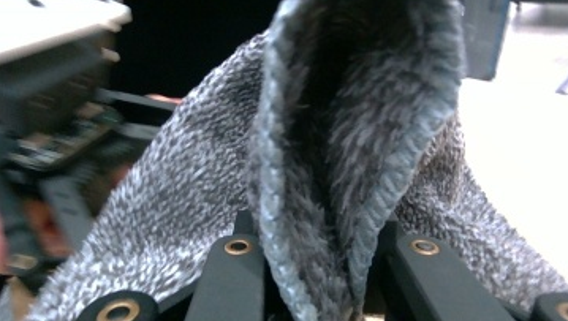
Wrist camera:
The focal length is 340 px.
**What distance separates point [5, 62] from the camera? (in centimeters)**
13.2 cm.

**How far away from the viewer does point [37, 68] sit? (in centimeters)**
That's 14.0 cm.

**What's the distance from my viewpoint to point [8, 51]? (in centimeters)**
12.9 cm or so.

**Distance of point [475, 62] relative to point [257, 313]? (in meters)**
approx 2.089 m

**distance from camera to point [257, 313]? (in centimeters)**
Maybe 5.6 cm.

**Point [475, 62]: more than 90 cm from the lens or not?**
yes

